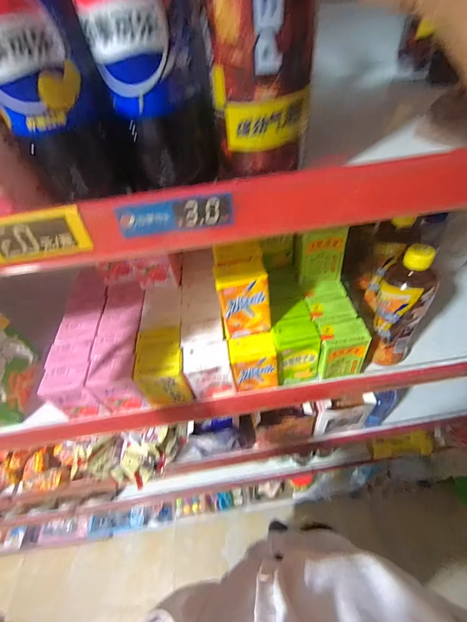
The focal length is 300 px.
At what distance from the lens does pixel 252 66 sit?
155 mm

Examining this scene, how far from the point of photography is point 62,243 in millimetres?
218

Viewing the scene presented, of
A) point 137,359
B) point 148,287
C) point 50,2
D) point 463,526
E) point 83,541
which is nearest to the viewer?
point 50,2

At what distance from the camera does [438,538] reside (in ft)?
3.569

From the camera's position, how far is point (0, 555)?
3.488 feet

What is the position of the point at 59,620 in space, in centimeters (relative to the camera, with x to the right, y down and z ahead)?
(-59.0, 104.8, 109.9)

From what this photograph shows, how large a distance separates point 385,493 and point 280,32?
52.88 inches

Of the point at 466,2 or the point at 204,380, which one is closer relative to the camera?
the point at 466,2

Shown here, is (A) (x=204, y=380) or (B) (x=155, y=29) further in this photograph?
(A) (x=204, y=380)

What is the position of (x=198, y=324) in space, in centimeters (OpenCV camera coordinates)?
(-5.2, 1.9, 46.3)

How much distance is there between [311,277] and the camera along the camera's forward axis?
486 mm

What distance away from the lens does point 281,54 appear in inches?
5.97

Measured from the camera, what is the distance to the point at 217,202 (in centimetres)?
20.7

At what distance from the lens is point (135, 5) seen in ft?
0.453

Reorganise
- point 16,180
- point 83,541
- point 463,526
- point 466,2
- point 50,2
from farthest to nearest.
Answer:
point 83,541 → point 463,526 → point 16,180 → point 50,2 → point 466,2

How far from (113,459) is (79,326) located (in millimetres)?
354

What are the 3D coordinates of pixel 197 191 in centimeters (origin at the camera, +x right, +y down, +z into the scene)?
(-2.5, -8.3, 20.4)

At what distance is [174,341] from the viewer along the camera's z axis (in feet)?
1.474

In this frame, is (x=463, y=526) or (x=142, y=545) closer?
(x=463, y=526)

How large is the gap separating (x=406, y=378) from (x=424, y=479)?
0.908 m

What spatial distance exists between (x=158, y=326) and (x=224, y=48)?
37.3 cm

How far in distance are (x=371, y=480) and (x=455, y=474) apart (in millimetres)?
282

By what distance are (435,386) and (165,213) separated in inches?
37.13
